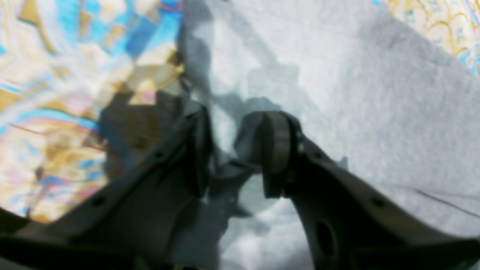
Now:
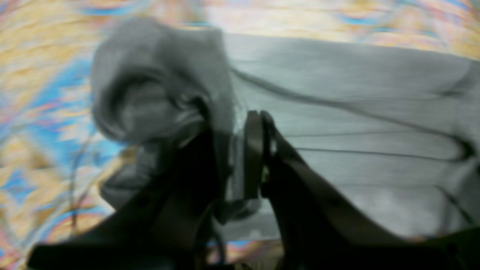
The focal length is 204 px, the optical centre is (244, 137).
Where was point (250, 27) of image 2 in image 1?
out of view
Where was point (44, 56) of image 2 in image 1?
out of view
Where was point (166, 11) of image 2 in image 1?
out of view
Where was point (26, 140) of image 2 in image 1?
out of view
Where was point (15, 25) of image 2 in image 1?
out of view
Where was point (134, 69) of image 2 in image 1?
out of view
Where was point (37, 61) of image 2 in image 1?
out of view
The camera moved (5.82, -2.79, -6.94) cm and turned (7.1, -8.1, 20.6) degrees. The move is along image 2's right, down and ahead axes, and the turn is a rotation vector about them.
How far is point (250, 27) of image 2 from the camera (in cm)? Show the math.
Same point in image 1: out of view, so can't triangulate
Depth by eye ≈ 18.4 cm
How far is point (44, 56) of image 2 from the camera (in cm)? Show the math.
Same point in image 1: out of view, so can't triangulate
Depth by eye ≈ 17.1 cm
